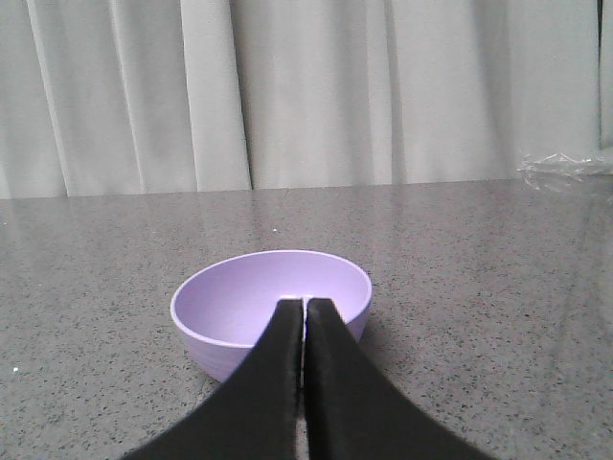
how far do I still have to push forward to be even with the bowl
Give it in mm. Answer in JSON. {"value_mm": 204}
Relative to the gripper, is the bowl on the left? Answer in JSON. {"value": true}
